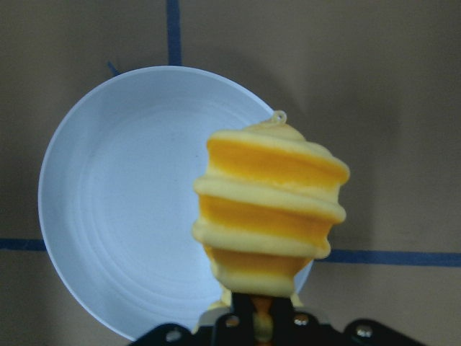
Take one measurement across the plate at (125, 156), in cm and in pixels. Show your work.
Actual size ≈ 19.3 cm
Edge pixels: (104, 323), (177, 66)
Apparent size = √((177 − 104)² + (323 − 66)²) = 267 px
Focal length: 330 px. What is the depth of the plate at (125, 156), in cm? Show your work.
Distance = focal length × actual size ÷ apparent size = 330 × 19.3 ÷ 267 = 23.9 cm
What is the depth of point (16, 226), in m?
0.28
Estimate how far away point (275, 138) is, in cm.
12.3
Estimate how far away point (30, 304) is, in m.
0.29
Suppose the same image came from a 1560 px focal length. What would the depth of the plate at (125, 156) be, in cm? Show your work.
Distance = focal length × actual size ÷ apparent size = 1560 × 19.3 ÷ 267 = 112.8 cm
